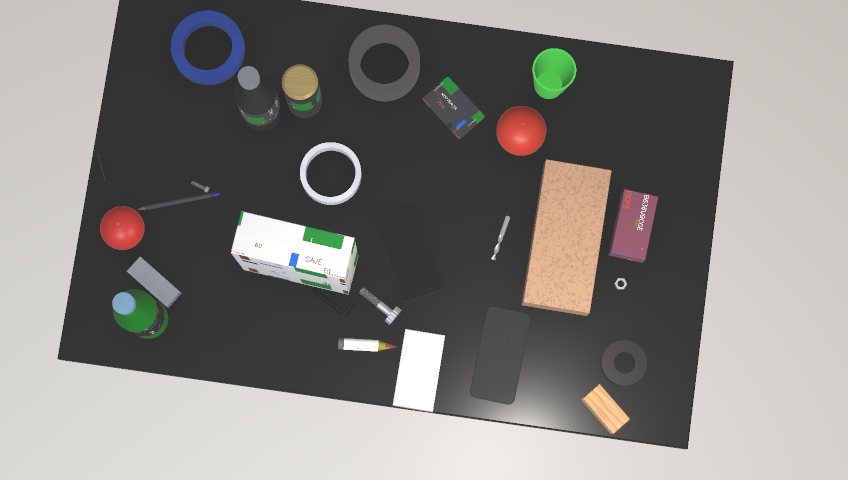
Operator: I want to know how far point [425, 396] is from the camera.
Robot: Around 2.51 m.
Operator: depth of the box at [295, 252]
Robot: Around 2.37 m.
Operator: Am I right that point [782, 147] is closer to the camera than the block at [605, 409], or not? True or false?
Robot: False.
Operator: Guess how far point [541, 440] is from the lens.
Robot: Around 3.18 m.
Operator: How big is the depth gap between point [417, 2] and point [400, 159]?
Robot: Around 0.71 m.
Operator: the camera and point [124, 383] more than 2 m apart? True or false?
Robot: True.
